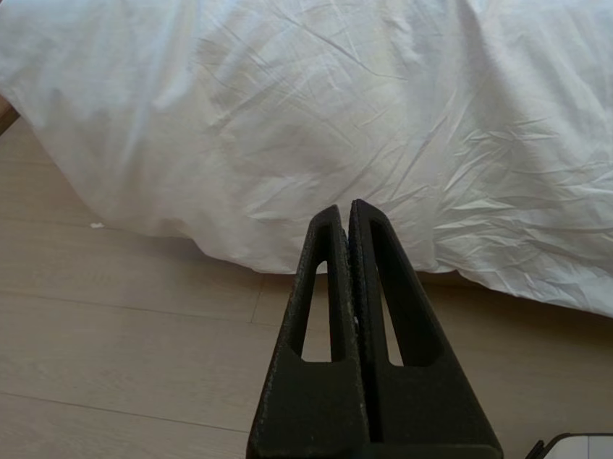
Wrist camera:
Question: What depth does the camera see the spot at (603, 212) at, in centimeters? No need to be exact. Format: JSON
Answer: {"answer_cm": 51}

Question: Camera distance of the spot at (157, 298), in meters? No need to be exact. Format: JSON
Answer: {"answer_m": 0.93}

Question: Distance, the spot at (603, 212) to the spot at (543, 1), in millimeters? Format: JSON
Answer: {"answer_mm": 228}

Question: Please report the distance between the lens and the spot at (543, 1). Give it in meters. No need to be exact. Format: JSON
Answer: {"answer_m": 0.48}

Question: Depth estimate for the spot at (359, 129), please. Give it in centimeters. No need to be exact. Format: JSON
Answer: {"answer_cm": 55}

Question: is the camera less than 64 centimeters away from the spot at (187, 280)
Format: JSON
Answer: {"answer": false}

